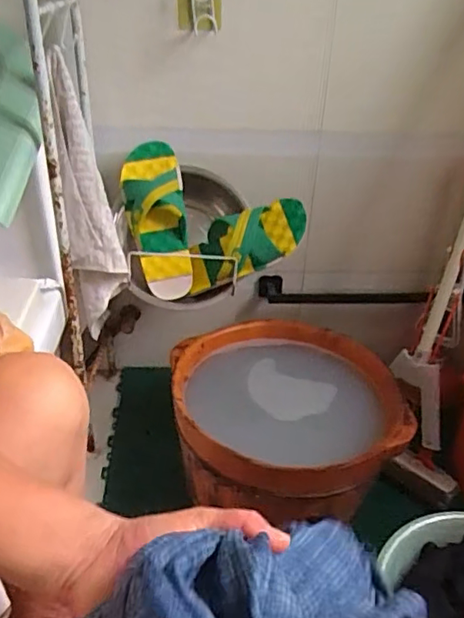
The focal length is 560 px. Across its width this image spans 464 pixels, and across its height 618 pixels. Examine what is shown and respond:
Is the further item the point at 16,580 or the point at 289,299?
the point at 289,299

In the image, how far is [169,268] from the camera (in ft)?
3.198

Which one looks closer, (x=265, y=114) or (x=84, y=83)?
(x=84, y=83)

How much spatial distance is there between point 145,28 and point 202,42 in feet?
0.323

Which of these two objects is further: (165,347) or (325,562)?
(165,347)

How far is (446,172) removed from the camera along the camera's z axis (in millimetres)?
1080

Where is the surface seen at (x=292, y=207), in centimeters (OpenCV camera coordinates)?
(10.1, -17.1, 95.1)

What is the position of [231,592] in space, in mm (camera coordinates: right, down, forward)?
(0, 137, 270)

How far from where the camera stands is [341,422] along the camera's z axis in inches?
36.00

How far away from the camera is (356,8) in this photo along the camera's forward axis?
0.930 metres

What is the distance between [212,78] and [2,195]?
17.39 inches

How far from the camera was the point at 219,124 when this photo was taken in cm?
100.6

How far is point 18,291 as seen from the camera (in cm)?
85.7

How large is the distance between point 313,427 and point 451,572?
330mm

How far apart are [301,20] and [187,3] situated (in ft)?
0.604

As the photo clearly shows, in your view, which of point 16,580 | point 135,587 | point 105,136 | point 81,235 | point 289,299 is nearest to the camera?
point 135,587

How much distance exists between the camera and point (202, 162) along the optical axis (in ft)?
3.418

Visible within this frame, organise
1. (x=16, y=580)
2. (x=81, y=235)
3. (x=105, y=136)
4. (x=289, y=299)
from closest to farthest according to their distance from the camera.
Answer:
(x=16, y=580), (x=81, y=235), (x=105, y=136), (x=289, y=299)

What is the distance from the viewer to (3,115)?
0.742 metres

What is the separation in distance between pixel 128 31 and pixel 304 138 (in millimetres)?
350

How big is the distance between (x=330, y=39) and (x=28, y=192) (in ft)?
1.906

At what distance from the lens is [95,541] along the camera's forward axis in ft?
1.109

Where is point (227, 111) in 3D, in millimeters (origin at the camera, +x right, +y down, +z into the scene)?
(-8, -345, 990)
